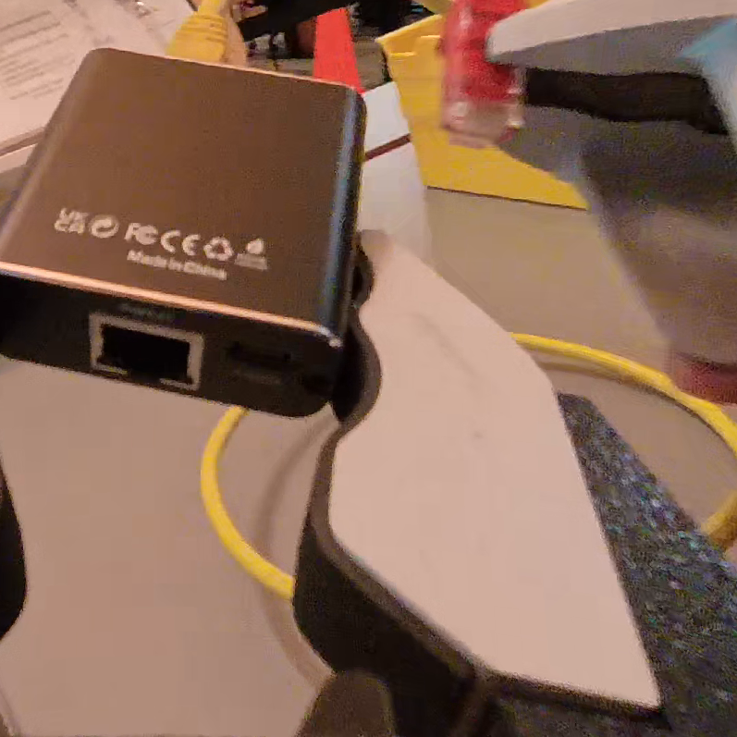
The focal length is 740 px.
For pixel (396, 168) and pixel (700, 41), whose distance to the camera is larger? pixel (396, 168)
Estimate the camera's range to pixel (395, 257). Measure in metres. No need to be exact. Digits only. 0.12
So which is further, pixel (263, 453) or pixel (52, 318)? pixel (263, 453)
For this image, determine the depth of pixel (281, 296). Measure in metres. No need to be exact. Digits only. 0.10
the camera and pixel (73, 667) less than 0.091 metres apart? no
